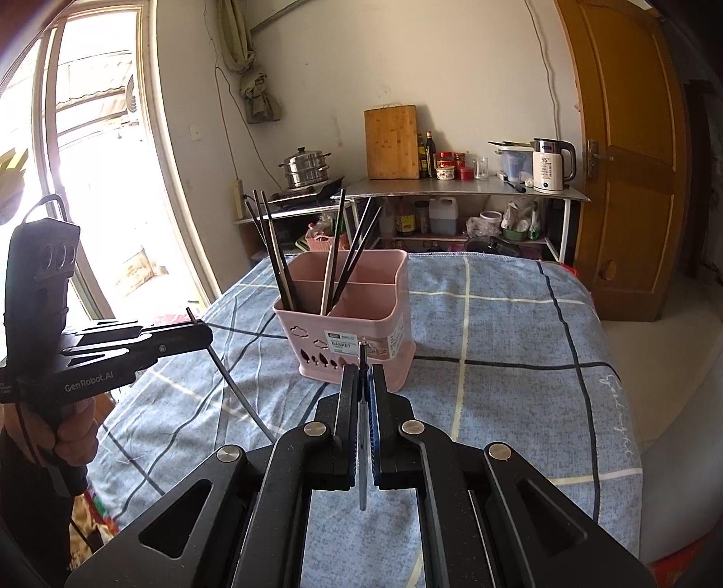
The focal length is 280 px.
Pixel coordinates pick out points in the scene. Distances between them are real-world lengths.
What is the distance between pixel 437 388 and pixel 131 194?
3.877 metres

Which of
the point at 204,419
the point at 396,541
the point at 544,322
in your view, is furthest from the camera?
the point at 544,322

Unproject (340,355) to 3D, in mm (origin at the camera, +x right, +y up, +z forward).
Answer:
(-23, -59, 315)

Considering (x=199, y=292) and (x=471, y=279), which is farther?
(x=199, y=292)

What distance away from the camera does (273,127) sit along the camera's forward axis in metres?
1.536

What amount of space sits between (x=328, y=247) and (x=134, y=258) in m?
3.391

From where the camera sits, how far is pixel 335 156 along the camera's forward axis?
1.561 meters

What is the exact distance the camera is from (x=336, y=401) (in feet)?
0.310

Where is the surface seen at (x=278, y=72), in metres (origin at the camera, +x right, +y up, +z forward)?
(-0.529, 1.510, 1.286)

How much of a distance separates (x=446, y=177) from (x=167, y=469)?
1.514 m

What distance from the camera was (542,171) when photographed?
2.856 ft

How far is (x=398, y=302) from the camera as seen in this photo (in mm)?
283

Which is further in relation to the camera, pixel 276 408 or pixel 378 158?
pixel 378 158

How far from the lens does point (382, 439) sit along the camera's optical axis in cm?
7.5

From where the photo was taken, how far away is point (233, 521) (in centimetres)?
4.8

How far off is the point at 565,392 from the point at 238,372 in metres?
0.445

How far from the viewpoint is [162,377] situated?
396 mm
